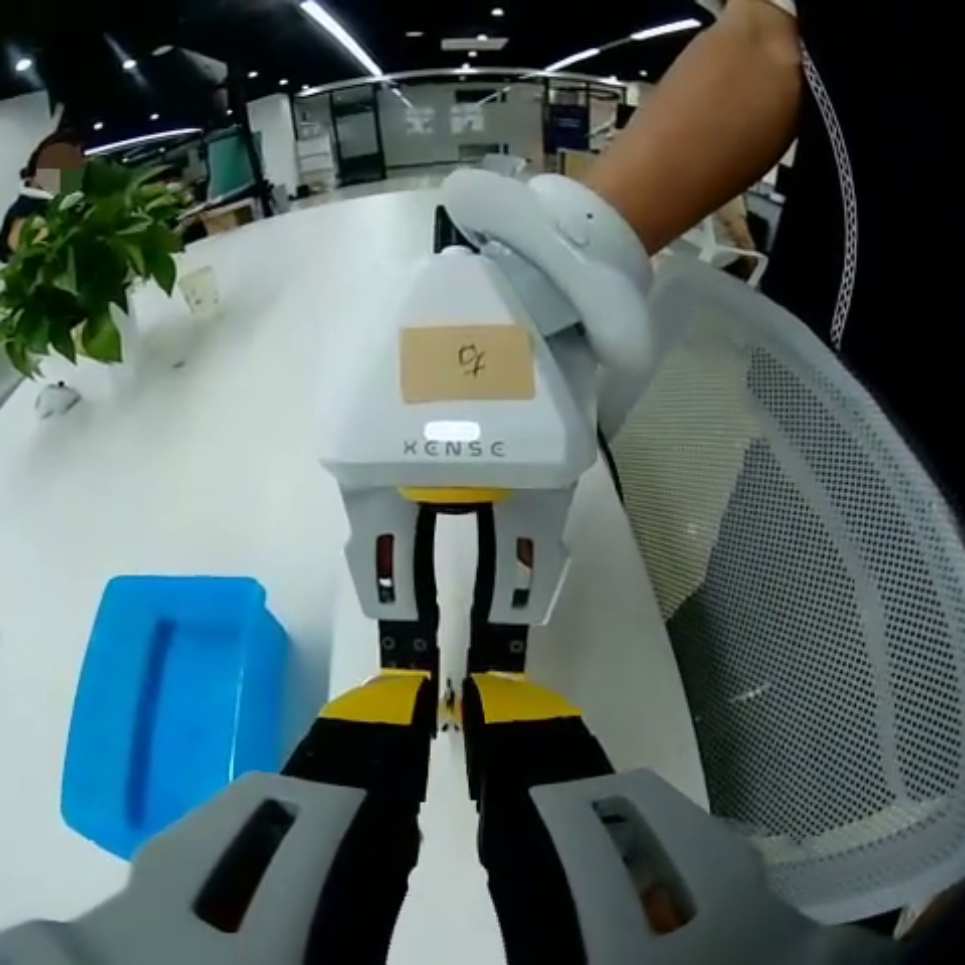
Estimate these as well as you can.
the blue container at x=175, y=714 depth:
19cm
distance camera to the tan label at x=451, y=362:
8cm
